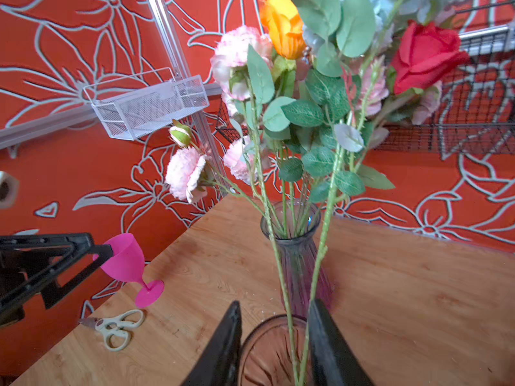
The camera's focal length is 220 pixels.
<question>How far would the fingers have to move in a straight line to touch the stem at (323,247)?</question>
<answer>About 11.9 centimetres</answer>
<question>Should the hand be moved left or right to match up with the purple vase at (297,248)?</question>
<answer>Right</answer>
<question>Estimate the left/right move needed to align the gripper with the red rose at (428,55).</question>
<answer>12.8 centimetres to the right</answer>
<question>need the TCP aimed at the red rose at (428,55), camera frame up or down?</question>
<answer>Up</answer>
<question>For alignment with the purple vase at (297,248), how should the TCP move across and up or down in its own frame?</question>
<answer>3.7 centimetres to the right / 14.9 centimetres down</answer>
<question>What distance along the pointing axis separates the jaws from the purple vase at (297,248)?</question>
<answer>About 20.3 centimetres</answer>
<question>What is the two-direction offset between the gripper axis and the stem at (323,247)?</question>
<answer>4.7 centimetres to the right / 5.2 centimetres down</answer>
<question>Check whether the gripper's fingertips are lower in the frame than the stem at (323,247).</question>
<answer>Yes</answer>
